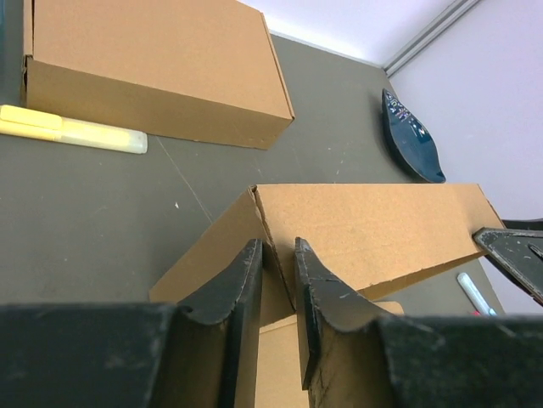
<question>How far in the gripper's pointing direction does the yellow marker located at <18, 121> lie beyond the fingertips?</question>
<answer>About 0.136 m</answer>
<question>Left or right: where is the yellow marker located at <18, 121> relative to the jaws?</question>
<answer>Left</answer>
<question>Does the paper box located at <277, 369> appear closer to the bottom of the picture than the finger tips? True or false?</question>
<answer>True</answer>
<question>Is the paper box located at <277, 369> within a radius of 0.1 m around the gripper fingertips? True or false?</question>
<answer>False</answer>
